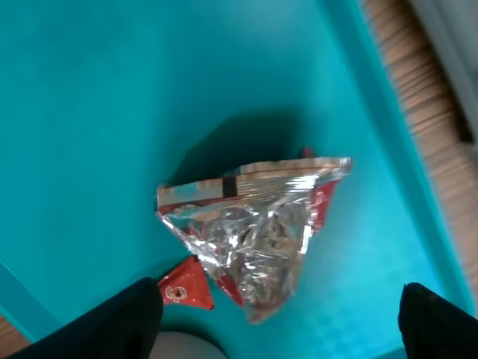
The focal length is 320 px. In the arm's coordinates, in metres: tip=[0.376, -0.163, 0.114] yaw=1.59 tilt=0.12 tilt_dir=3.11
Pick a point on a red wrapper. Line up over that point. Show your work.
Red wrapper: at (184, 287)
Going straight down, the gripper lands at: (279, 192)
Offset right in the image ≈ -0.065 m
Offset up in the image ≈ -0.080 m
Image right, in the arm's axes = (cos(yaw), sin(yaw)) = (cos(1.59), sin(1.59)) = (-0.019, 1.000)
Image up, in the arm's axes = (-sin(yaw), cos(yaw)) = (-1.000, -0.019)
Move = offset right × image right + offset up × image up = -0.065 × (-0.019, 1.000) + (-0.080) × (-1.000, -0.019) = (0.081, -0.063) m
New position = tip + move = (0.376, -0.163) + (0.081, -0.063) = (0.457, -0.226) m
Length of the move = √(0.081² + (-0.063)²) = 0.103 m
Lined up before the move (within 0.02 m)? 0.103 ≥ 0.02, so no
